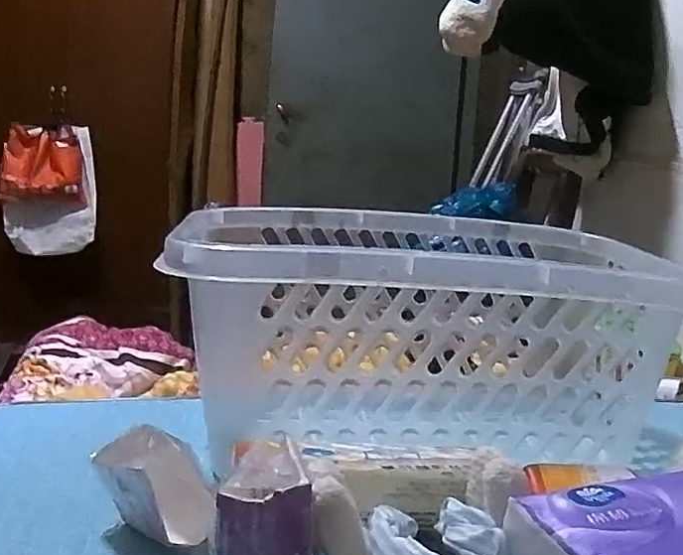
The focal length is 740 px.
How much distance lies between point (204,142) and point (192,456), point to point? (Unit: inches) approximately 100.6in
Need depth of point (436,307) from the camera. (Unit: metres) approximately 0.340m
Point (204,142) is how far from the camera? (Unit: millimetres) approximately 2749mm
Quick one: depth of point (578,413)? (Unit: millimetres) approximately 366mm
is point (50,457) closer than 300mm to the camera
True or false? false
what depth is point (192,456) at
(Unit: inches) approximately 12.1in
